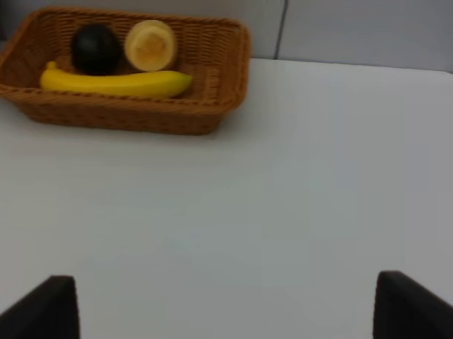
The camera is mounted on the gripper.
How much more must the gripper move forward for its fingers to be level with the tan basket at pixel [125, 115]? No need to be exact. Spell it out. forty-one centimetres
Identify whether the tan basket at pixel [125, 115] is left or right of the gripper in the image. left
